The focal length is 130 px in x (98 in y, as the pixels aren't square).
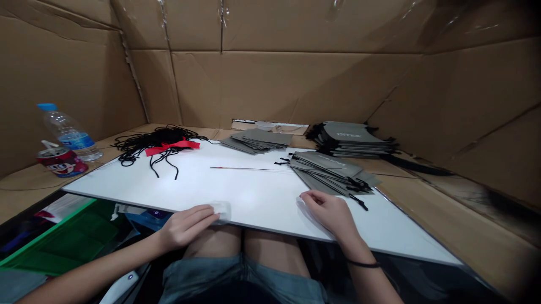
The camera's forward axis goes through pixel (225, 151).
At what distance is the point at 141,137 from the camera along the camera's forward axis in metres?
0.612

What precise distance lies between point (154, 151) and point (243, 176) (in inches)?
14.14

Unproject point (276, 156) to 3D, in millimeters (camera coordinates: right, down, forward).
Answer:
(199, 28, 517)

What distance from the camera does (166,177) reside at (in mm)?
388

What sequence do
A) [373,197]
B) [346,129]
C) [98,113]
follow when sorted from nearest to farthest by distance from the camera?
[373,197] < [98,113] < [346,129]

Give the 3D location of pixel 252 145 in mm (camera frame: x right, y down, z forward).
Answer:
(112, -35, 557)

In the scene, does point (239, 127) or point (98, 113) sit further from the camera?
point (239, 127)

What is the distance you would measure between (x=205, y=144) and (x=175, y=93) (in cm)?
38.7

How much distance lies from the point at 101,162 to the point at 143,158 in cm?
12.4

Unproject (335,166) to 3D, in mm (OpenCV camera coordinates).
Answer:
(350, 62, 425)

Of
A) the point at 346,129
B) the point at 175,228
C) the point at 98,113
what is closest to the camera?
the point at 175,228

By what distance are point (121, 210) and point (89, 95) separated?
0.596 meters

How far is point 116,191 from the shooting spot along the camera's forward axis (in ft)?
1.105

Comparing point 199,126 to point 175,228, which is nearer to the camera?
point 175,228

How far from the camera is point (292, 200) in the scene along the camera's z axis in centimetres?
33.1

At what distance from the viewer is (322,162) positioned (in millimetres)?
449

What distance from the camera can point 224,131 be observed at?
732mm

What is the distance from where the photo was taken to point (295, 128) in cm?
84.6

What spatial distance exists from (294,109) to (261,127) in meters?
0.187

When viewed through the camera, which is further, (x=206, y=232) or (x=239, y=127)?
(x=239, y=127)

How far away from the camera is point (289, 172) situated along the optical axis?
1.399 feet

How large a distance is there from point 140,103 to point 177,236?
0.816m

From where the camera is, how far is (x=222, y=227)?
37.0 cm
